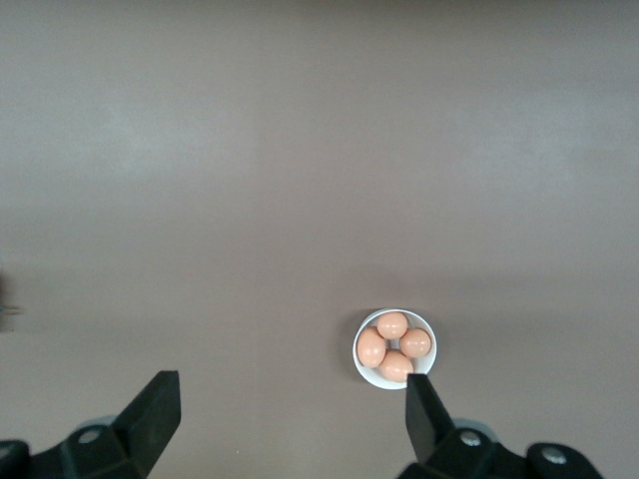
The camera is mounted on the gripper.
### How far does the camera sit from the bowl?
21.7 in

### Quick one: depth of the point at <184, 186>?
21.7 in

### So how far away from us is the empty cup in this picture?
Not in this picture

